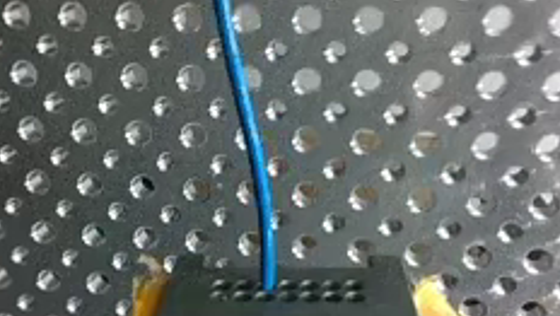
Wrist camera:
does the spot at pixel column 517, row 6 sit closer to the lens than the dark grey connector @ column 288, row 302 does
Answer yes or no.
No.
